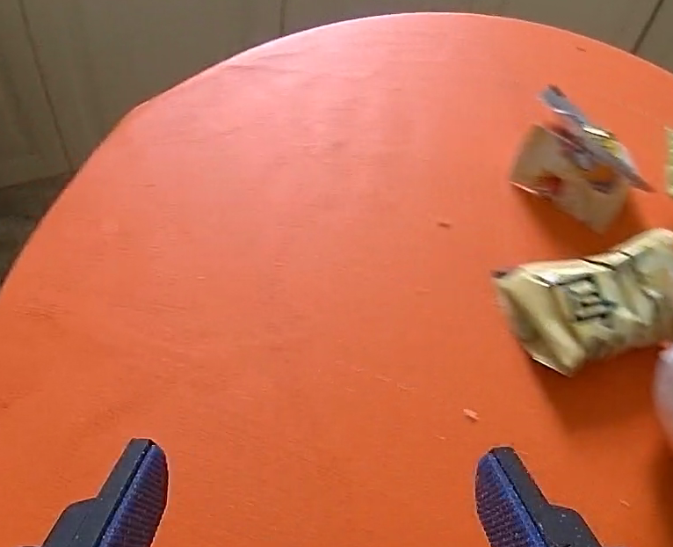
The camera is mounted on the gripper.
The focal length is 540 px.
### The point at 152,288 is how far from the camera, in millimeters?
218 millimeters

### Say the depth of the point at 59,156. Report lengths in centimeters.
98.4 centimeters

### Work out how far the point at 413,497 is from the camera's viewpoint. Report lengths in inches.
7.3 inches

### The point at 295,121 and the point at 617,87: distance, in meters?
0.242 meters

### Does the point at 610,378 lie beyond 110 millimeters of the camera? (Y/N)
Y

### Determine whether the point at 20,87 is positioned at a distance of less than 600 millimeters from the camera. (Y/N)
N

